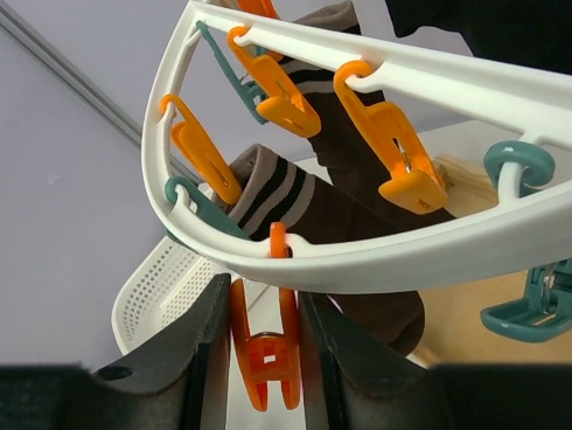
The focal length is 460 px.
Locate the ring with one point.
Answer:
[418,249]

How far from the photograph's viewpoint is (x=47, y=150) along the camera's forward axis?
837mm

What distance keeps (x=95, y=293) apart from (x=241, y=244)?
0.834 metres

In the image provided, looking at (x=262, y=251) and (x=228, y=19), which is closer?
(x=262, y=251)

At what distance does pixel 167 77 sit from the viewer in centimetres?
25.6

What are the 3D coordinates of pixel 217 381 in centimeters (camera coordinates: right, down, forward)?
(-1.5, 3.7, 10.0)

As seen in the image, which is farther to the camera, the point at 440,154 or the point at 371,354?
the point at 440,154

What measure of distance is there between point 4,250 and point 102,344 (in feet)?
0.849

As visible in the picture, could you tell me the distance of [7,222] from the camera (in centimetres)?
76.6

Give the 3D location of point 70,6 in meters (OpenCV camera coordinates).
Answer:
(-0.357, -0.345, 0.748)

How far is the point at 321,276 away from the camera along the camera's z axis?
0.402 feet

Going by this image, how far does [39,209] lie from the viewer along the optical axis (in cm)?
81.3

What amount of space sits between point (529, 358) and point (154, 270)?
2.087ft

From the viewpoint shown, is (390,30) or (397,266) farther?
(390,30)

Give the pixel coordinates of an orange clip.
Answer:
[269, 352]

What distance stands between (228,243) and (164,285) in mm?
773

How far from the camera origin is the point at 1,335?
737mm

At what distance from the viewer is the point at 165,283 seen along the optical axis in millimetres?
878

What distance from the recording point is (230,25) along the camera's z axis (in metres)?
0.238
